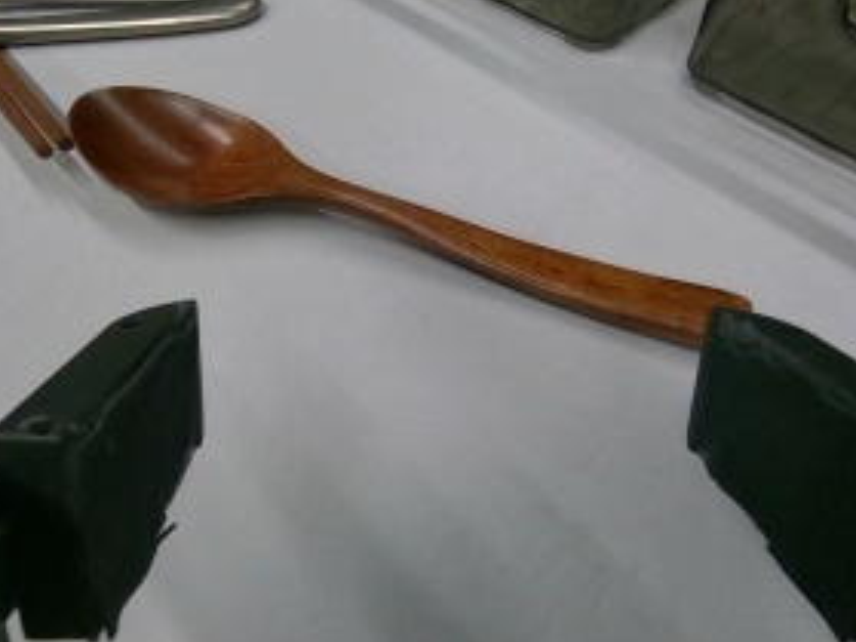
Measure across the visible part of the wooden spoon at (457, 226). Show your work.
Physical size ≈ 17.9 cm
Edges: (69, 123), (751, 304)
Apparent size = √((751 - 69)² + (304 - 123)²) = 706 px
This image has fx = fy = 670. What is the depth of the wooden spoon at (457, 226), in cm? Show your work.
Distance = focal length · physical size / apparent size = 670 · 17.9 / 706 = 17.0 cm
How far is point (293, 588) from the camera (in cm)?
12.4
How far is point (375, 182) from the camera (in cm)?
18.8
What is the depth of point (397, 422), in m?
0.14
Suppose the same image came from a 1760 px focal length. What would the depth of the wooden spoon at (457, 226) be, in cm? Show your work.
Distance = focal length · physical size / apparent size = 1760 · 17.9 / 706 = 44.6 cm
